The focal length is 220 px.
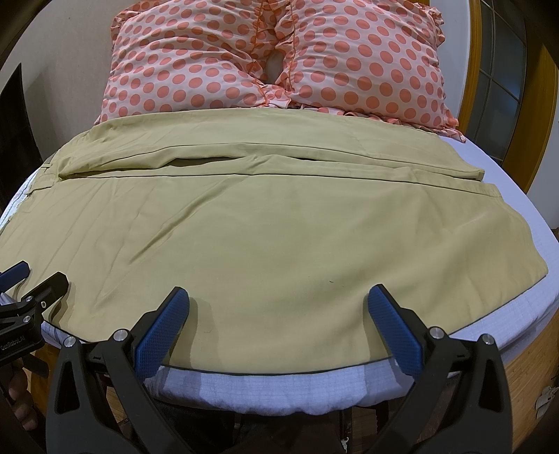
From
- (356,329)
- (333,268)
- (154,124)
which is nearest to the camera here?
(356,329)

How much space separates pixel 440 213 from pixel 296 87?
13.79 inches

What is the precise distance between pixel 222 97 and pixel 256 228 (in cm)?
34.7

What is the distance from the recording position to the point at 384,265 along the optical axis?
131mm

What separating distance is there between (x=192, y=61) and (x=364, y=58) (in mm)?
356

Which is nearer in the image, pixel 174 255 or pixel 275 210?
pixel 174 255

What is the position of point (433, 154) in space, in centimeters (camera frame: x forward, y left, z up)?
(26.4, -24.5, 11.6)

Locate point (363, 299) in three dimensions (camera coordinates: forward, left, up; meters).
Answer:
(0.115, -0.050, -0.042)

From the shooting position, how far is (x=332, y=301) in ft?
0.378

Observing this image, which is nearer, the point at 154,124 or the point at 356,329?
the point at 356,329

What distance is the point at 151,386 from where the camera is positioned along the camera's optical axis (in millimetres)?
75

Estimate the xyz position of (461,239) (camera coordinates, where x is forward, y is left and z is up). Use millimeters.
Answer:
(142, -164, -11)

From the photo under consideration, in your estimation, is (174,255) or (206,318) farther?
(174,255)

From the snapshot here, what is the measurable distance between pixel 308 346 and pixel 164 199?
170 mm

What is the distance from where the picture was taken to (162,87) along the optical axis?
33.4cm

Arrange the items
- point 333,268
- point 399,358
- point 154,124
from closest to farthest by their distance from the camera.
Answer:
point 399,358, point 333,268, point 154,124

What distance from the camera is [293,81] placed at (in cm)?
36.6

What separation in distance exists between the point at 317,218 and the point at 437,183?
0.173 meters

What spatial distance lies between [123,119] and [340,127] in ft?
1.462

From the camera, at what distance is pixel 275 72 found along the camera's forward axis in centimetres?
45.2

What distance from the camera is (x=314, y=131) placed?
0.886 feet

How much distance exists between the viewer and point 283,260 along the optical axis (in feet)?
0.448

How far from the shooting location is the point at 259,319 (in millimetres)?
109
